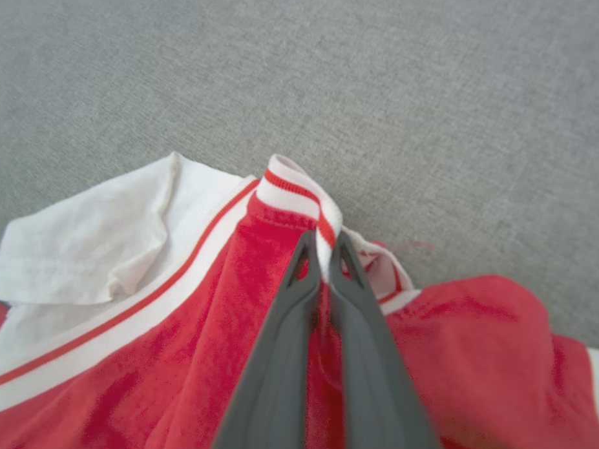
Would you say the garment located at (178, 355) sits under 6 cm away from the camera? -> No.
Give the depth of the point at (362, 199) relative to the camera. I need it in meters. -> 0.135 m.
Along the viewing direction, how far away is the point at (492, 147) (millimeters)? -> 127 mm.
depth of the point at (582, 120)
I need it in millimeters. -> 121 mm.
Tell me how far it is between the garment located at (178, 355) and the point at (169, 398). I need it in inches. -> 0.6 in.
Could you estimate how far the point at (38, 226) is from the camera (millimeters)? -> 132 mm.
